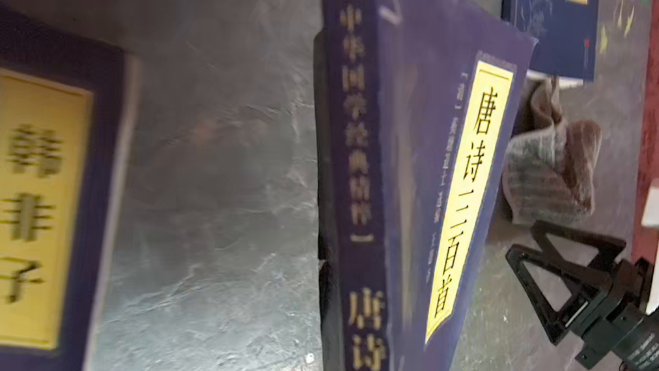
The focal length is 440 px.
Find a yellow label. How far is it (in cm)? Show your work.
Pixel: (30, 165)
Endpoints: (4, 344), (42, 79)
Apparent size = sqrt((42 - 4)^2 + (344 - 79)^2) = 268 px
Real size: about 9.2 cm
Depth = focal length * real size / apparent size = 440 * 9.2 / 268 = 15.1 cm
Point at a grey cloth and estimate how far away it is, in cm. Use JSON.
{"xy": [551, 154], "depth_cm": 45.9}
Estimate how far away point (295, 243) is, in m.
0.298
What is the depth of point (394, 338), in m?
0.068
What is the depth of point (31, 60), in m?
0.157
